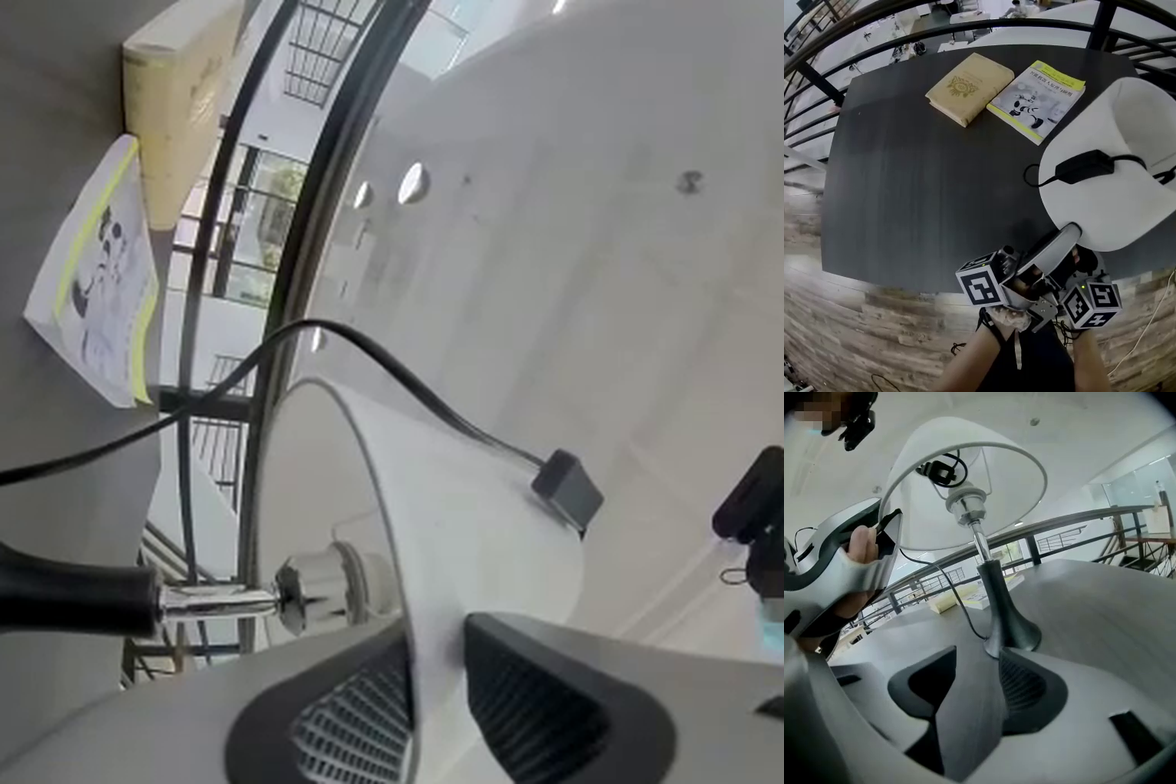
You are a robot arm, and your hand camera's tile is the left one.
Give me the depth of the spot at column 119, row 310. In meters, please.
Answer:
approx. 0.318 m
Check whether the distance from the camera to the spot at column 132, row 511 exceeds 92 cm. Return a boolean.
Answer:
false
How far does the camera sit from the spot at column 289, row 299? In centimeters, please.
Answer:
approx. 75.7 cm
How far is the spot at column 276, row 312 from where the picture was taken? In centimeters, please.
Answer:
approx. 76.5 cm
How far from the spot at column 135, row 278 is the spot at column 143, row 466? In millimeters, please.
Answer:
approx. 390 mm
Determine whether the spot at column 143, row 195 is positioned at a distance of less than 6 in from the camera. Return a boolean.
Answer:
false
